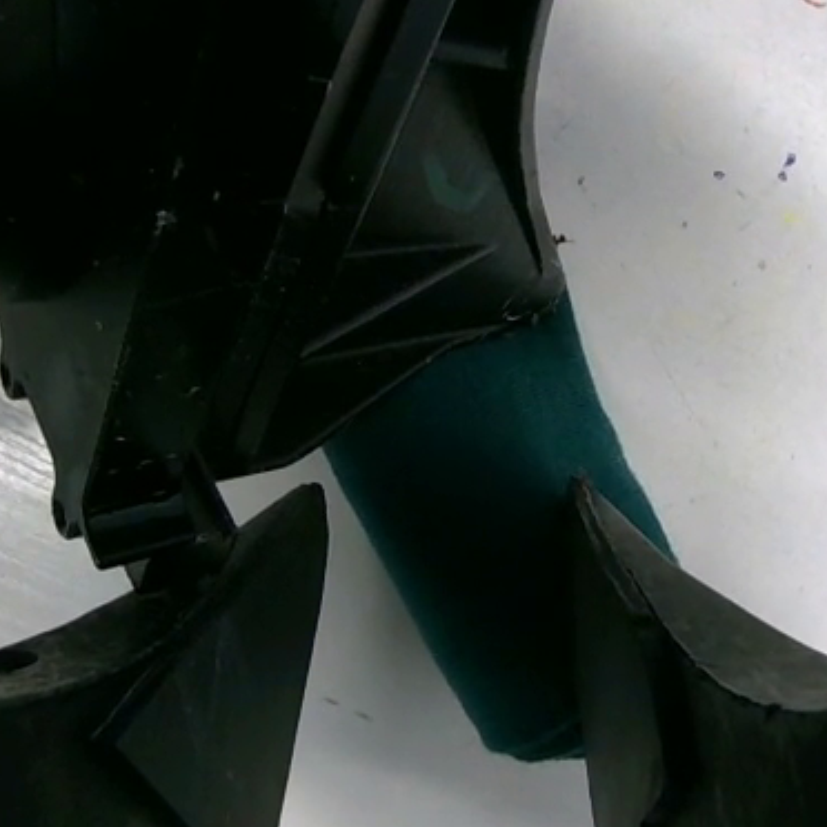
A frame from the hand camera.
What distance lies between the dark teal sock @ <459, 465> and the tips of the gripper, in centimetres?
Approximately 0.6cm
